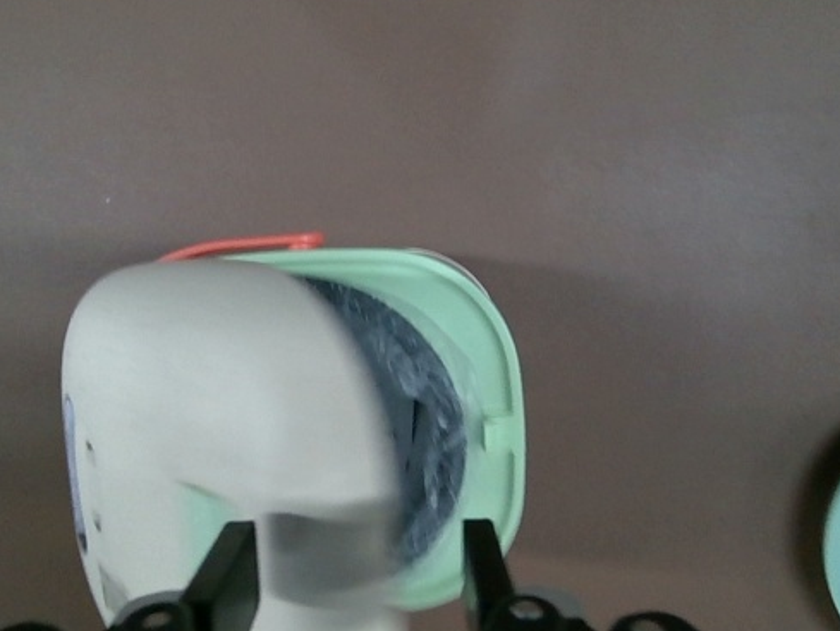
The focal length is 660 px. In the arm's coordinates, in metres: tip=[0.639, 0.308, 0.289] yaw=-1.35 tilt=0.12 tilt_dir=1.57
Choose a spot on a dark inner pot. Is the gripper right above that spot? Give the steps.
Dark inner pot: at (425, 427)
Spot straight below the gripper: (373, 511)
Gap right in the image ≈ 0.005 m
Gap up in the image ≈ -0.006 m, after correcting for the viewing angle (in raw pixels, the point is above the landing spot)
Image right, in the arm's axes = (cos(yaw), sin(yaw)) = (cos(-1.35), sin(-1.35)) = (0.219, -0.976)
Image up, in the arm's axes = (-sin(yaw), cos(yaw)) = (0.976, 0.219)
Move = gap right * image right + gap up * image up = 0.005 * (0.219, -0.976) + (-0.006) * (0.976, 0.219) = (-0.005, -0.006) m
New position = tip + move = (0.639, 0.308) + (-0.005, -0.006) = (0.634, 0.302) m
Length of the move = sqrt((-0.005)^2 + (-0.006)^2) = 0.008 m
Lined up (within 0.02 m)? 0.008 < 0.02, so yes
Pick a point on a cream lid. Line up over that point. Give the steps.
Cream lid: at (212, 391)
Spot straight below the gripper: (373, 511)
Gap right in the image ≈ -0.039 m
Gap up in the image ≈ 0.031 m
Image right, in the arm's axes = (cos(yaw), sin(yaw)) = (cos(-1.35), sin(-1.35)) = (0.219, -0.976)
Image up, in the arm's axes = (-sin(yaw), cos(yaw)) = (0.976, 0.219)
Move = gap right * image right + gap up * image up = -0.039 * (0.219, -0.976) + 0.031 * (0.976, 0.219) = (0.022, 0.045) m
New position = tip + move = (0.639, 0.308) + (0.022, 0.045) = (0.661, 0.353) m
Length of the move = sqrt(0.022^2 + 0.045^2) = 0.050 m
Lined up before the move (within 0.02 m)? 0.050 >= 0.02, so no
